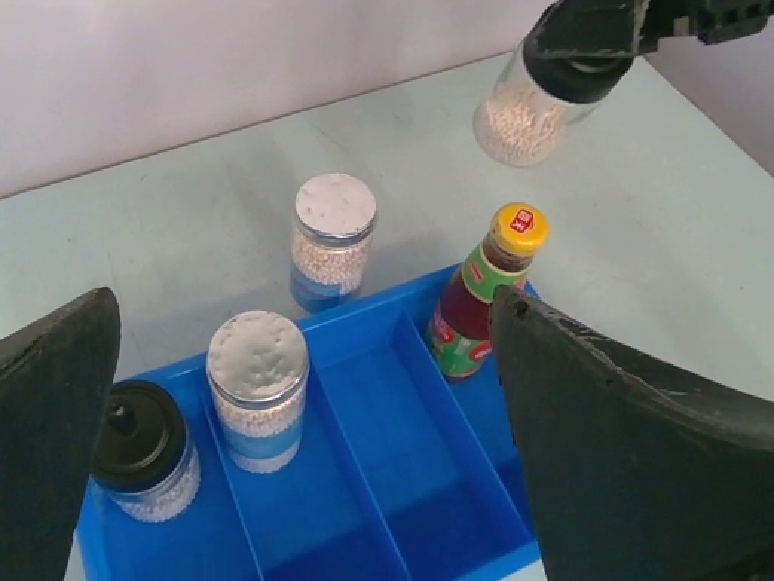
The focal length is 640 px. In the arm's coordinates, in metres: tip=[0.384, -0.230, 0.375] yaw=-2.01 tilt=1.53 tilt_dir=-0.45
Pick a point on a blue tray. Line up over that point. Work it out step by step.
Blue tray: pixel (361, 510)
Spot straight below the gripper: (276, 571)
Gap right in the image ≈ 0.059 m
Gap up in the image ≈ 0.037 m
Image right, in the arm's axes = (cos(yaw), sin(yaw)) = (cos(-2.01), sin(-2.01)) = (-0.425, -0.905)
Image up, in the arm's axes = (-sin(yaw), cos(yaw)) = (0.905, -0.425)
Move = gap right × image right + gap up × image up = 0.059 × (-0.425, -0.905) + 0.037 × (0.905, -0.425) = (0.008, -0.069) m
Goal = tip + move = (0.384, -0.230) + (0.008, -0.069) = (0.392, -0.299) m
Distance to move = √(0.008² + (-0.069)²) = 0.069 m
Lined up before moving (within 0.02 m)? 0.069 ≥ 0.02, so no
